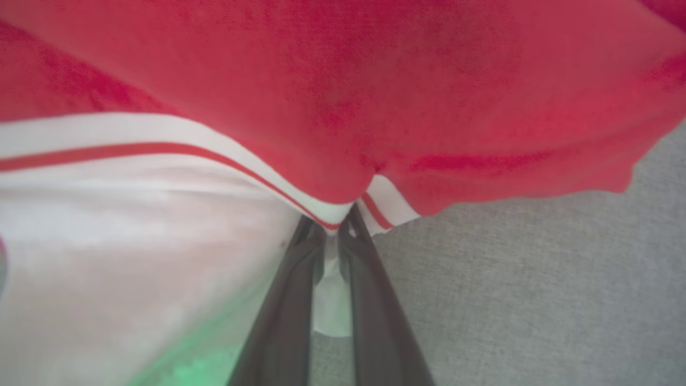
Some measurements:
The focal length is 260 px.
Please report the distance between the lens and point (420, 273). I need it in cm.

about 10.4cm

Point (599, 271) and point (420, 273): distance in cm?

about 8.0cm

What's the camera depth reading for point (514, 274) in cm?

about 10.6cm

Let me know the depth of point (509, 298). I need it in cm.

about 10.6cm

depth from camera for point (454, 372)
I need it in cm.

about 10.8cm

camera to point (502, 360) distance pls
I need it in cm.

about 10.8cm

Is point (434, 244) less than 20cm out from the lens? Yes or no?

yes

